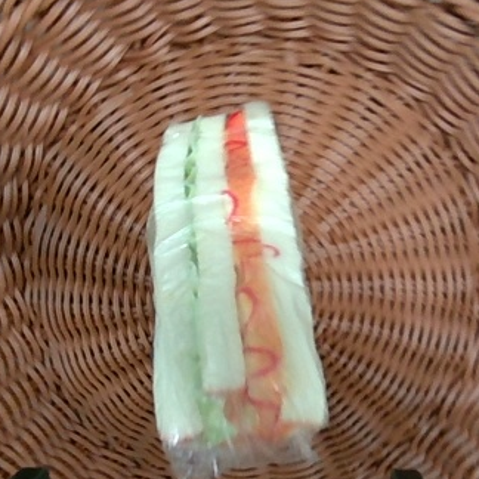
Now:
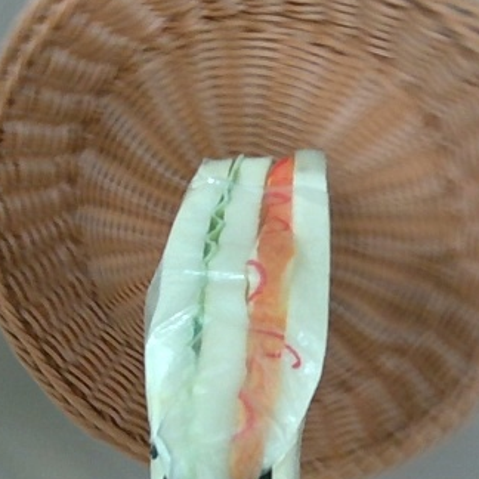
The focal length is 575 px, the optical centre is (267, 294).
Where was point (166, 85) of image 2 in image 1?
[129, 125]
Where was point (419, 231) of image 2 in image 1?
[443, 267]
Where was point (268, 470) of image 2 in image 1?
moved
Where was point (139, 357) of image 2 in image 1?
[120, 458]
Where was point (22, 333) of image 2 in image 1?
out of view
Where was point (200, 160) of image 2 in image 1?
hidden
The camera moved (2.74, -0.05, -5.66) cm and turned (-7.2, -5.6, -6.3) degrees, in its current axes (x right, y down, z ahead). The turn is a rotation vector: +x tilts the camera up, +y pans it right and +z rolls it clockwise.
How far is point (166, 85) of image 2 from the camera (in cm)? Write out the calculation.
In image 1: (129, 125)
Lens distortion: small
With the camera's turn undone = (129, 125) rotated by (7.2, 5.6, 6.3) degrees = (206, 35)
Shift in y = 35 - 85 = -50 px
Pixels from centre = 35 - 294 = -259 px
Depth = (focal length × move down - pixels from centre × move ahead) / shift = (575 × (-0.05) - (-259) × (-5.66)) / (-50) = (-28.75 - 1465.94) / (-50) = -1494.69 / (-50) = 29.9 cm
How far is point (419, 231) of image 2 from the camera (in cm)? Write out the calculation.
In image 1: (443, 267)
Lens distortion: small
With the camera's turn undone = (443, 267) rotated by (7.2, 5.6, 6.3) degrees = (515, 215)
Shift in x = 515 - 419 = 96 px
Pixels from centre = 515 - 267 = 248 px
Depth = (focal length × move right - pixels from centre × move ahead) / shift = (575 × 2.74 - 248 × (-5.66)) / 96 = (1575.5 - (-1403.68)) / 96 = 2979.18 / 96 = 31.0 cm
